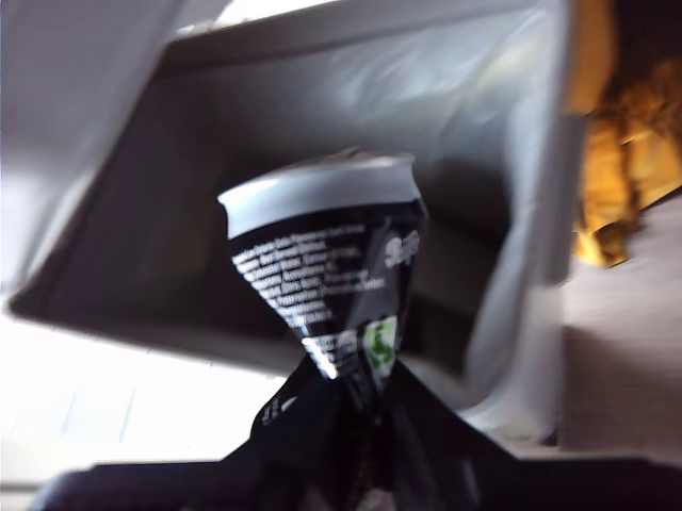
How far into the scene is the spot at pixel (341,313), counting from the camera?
Around 118 millimeters.
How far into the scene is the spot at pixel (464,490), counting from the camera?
Around 57 millimeters.
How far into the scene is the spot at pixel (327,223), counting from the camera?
Around 118 millimeters.
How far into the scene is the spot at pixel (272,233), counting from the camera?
Around 121 millimeters.
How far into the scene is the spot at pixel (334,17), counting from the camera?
Around 320 millimeters.
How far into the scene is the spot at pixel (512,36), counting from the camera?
Around 279 millimeters.
